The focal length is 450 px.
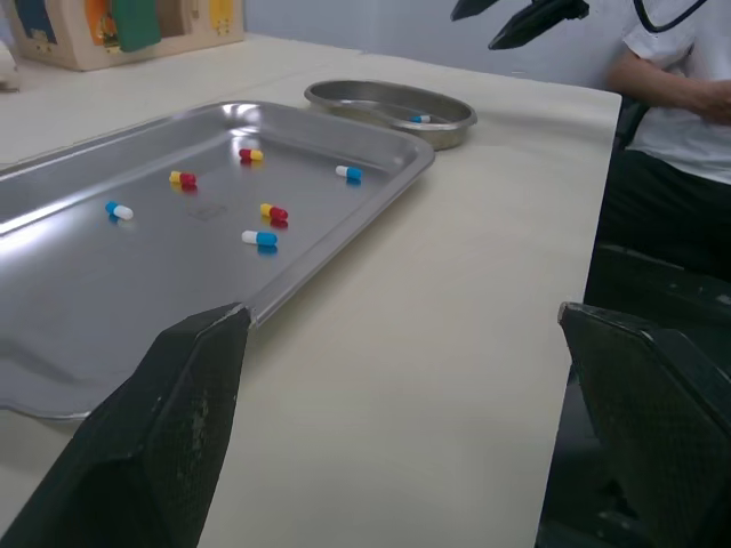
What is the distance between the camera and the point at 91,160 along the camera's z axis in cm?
30.7

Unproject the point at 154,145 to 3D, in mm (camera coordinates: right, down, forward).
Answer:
(-169, -102, 348)

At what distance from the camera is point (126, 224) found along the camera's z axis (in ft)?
0.897

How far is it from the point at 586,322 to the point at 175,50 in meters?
0.740

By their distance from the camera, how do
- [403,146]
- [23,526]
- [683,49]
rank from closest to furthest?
[23,526] < [403,146] < [683,49]

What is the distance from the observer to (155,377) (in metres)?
0.066

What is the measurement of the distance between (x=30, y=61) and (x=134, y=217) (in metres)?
0.474

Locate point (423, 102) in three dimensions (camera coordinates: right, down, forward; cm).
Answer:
(5.6, -18.3, 47.4)

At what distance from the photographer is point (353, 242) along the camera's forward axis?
0.886 feet

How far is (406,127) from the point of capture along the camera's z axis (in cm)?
39.0

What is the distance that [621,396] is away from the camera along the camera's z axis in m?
0.079

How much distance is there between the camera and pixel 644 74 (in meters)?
1.021

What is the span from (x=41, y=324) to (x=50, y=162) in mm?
142

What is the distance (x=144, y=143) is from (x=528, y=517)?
349 mm

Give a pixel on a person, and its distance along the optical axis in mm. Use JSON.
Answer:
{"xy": [680, 70], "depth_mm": 1032}

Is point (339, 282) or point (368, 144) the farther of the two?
point (368, 144)

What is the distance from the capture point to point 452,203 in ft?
1.049
